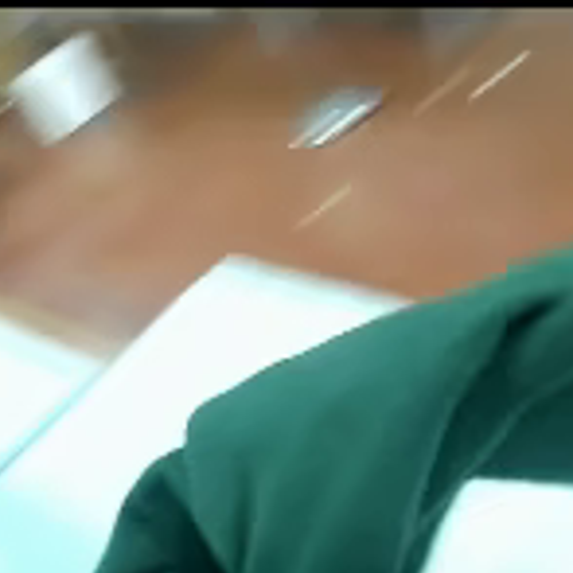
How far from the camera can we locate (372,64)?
1255mm

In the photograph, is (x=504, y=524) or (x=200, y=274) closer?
(x=504, y=524)

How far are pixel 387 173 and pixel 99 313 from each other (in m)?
0.370

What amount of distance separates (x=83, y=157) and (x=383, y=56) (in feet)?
1.501

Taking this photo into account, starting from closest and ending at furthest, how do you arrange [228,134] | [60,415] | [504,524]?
1. [504,524]
2. [60,415]
3. [228,134]

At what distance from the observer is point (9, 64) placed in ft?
5.055

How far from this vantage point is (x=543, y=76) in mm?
1090

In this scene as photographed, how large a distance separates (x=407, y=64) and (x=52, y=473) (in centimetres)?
71.6

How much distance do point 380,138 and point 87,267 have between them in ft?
1.286

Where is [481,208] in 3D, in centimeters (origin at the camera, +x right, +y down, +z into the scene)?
(20.1, -7.9, 94.2)

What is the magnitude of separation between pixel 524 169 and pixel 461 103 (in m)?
0.173

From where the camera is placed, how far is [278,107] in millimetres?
1257

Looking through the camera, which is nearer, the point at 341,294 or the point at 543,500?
the point at 543,500

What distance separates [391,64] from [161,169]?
339mm

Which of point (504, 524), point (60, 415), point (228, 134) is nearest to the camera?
point (504, 524)

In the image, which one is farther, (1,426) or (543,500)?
(1,426)

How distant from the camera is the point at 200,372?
0.883 metres

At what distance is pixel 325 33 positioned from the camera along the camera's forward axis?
1375 mm

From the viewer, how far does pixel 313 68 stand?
4.283ft

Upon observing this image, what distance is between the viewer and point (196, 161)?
1.225 meters

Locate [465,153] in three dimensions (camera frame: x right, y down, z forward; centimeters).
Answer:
(20.0, -14.6, 102.5)

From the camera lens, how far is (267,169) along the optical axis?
1.146m

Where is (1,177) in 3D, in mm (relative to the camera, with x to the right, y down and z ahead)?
(-439, -167, 1392)
